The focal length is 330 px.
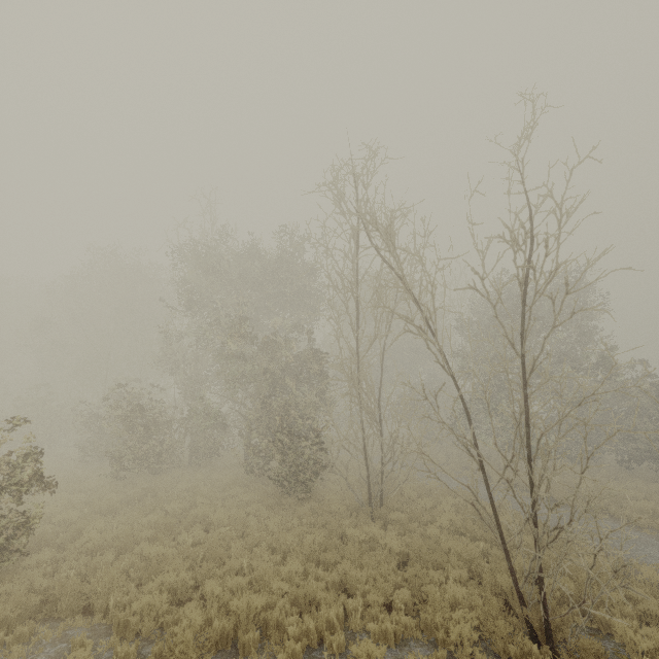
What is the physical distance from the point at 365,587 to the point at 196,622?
12.1 ft

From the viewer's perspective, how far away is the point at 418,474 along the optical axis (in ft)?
62.6

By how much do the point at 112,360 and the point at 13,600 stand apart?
2981 centimetres

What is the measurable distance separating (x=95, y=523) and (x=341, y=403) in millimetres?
22826

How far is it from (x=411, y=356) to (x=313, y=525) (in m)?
22.9

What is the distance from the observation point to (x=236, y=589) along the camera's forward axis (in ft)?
24.1

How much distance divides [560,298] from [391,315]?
1274 centimetres

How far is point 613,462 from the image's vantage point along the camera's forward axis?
813 inches

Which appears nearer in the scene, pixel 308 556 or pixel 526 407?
pixel 526 407

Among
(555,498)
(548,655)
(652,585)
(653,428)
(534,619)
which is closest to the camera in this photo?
(548,655)

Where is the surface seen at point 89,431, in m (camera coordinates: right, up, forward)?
(-14.07, -6.00, 19.28)

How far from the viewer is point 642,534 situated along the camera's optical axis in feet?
36.6

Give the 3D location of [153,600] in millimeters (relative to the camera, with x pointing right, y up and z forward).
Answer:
(-3349, -5175, 6285)

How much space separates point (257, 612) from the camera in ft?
20.4

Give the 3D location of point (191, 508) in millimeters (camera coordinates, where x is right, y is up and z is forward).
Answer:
(-5444, -7023, 12953)

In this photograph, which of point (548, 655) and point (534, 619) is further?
point (534, 619)

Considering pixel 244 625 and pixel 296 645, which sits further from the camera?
pixel 244 625

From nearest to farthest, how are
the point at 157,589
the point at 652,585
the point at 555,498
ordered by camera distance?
1. the point at 157,589
2. the point at 652,585
3. the point at 555,498

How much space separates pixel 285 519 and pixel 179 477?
763 cm

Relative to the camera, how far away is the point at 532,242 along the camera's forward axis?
5.93 m
